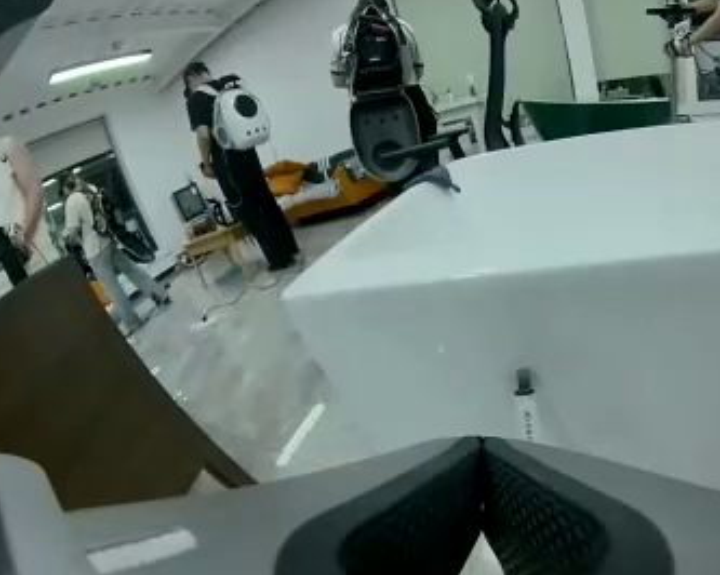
Which is more close to camera, the bathtub @ (658, 277) or the point at (342, 7)? Answer: bathtub @ (658, 277)
Looking at this photo, would you say the point at (223, 266) is nearer to the camera than the point at (267, 336)? Answer: no
Judge whether the point at (450, 119) lies more than 3 meters away from the camera. Answer: no
What is the direct line distance between the bathtub @ (658, 277) and the point at (267, 336)? [m] Answer: 1.68
Can you tell how far the point at (258, 1) is from the camera? [m] Answer: 2.98
From the camera, how far is the point at (457, 57)? [m] Answer: 2.51
depth of the point at (230, 282)
[m] Answer: 2.88
Kindly provide the distance between the point at (223, 266) and the point at (230, 282). [m] Answer: 0.76
